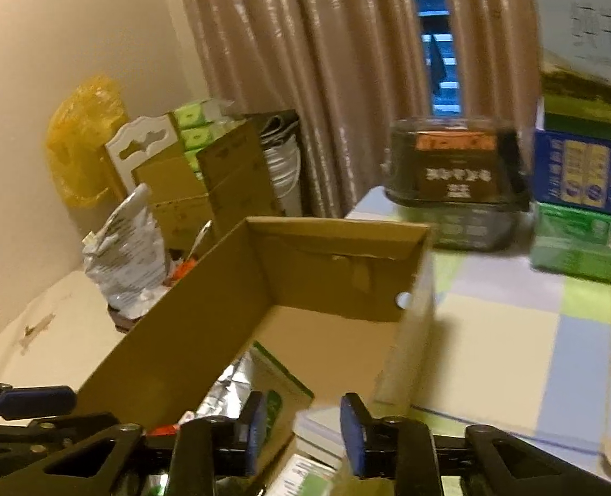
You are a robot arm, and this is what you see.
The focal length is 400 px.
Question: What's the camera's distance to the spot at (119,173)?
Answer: 126.1 cm

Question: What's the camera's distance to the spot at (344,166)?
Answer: 169.0 cm

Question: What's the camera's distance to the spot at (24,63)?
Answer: 113.0 cm

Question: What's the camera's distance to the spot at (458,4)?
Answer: 112.6 cm

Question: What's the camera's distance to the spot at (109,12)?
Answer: 139.5 cm

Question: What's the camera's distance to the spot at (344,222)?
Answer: 40.2 cm

